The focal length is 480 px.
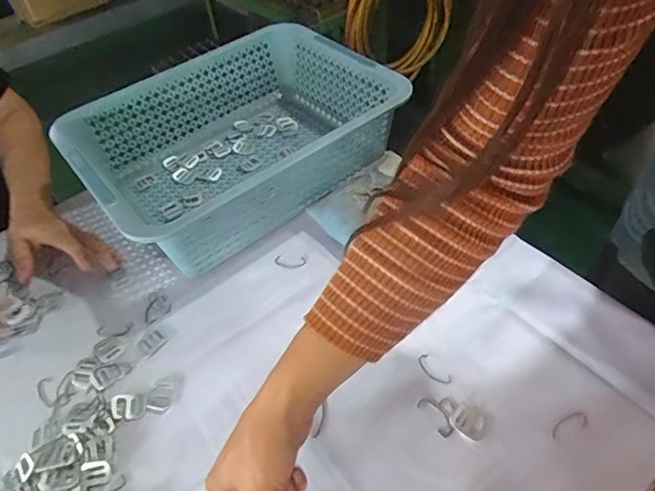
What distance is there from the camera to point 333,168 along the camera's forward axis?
0.62 meters

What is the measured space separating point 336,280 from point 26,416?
36.9 cm

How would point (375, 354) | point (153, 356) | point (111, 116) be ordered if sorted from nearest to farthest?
point (375, 354), point (153, 356), point (111, 116)

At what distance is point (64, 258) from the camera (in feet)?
1.89

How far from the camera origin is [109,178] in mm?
682

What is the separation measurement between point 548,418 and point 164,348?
38.5 cm

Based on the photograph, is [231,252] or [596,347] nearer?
[596,347]

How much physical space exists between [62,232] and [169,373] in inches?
9.10

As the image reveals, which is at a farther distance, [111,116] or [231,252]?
[111,116]

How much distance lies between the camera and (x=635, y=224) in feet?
1.72

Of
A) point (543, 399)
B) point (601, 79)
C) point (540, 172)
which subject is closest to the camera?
point (601, 79)

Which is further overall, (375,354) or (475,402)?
(475,402)

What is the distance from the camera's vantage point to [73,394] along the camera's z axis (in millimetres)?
493

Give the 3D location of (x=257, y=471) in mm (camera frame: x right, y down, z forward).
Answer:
(-44, 143, 307)

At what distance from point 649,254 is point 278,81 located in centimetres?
59.0

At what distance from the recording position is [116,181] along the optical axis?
0.69 meters

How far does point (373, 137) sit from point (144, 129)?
327 millimetres

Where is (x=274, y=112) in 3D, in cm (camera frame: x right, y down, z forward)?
(-8.7, -21.9, 80.0)

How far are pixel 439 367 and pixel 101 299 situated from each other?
1.274ft

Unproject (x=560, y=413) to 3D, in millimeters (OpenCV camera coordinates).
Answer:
(211, 152, 440)

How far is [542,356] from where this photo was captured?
0.47 metres

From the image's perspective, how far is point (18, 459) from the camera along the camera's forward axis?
455 mm

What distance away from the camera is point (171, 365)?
0.50 metres
